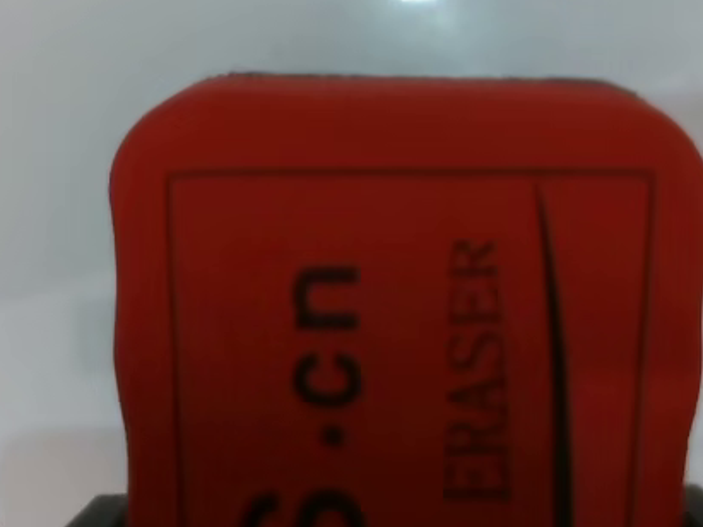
Q1. Tell me the distance from the viewpoint to the lettered eraser @ 413,351. Roughly is fine. Reply in plain English.
A1. The camera's distance to the lettered eraser @ 413,351 comes out to 9 centimeters.

Q2. Tell me how far into the scene the spot at 435,288 sits, measured from the camera. Roughly is fine. Reply in plain English.
A2. The spot at 435,288 lies at roughly 9 centimeters from the camera.

Q3. distance from camera to the spot at 681,69? Roughly is fine. Reply in plain English.
A3. The spot at 681,69 appears at a camera distance of 15 centimeters.

Q4. What's the distance from my viewpoint to the spot at 267,59? Roughly is fine. Reply in plain English.
A4. The depth at the spot at 267,59 is 15 centimeters.

Q5. Is the spot at 419,259 at a shallower depth than the spot at 16,139? Return a boolean.
A5. true

Q6. Is the spot at 635,370 less than 20 centimeters out from the lens? Return a boolean.
A6. true

Q7. Can you tell how far the spot at 488,401 is from the camera? Roughly is fine. Reply in plain English.
A7. Measured from the camera, the spot at 488,401 is 9 centimeters away.

